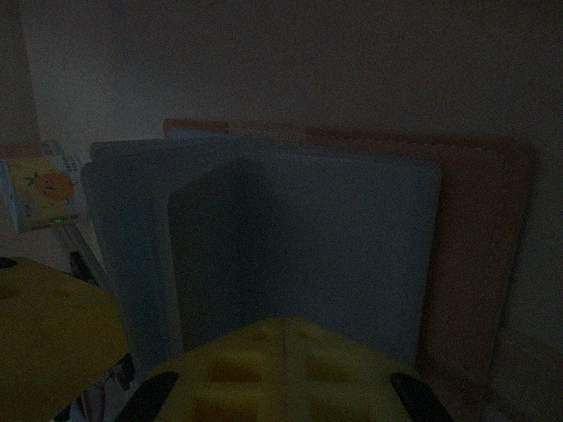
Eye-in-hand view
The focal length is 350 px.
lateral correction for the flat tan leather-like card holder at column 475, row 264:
Right.
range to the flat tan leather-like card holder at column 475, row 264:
7.7 cm.
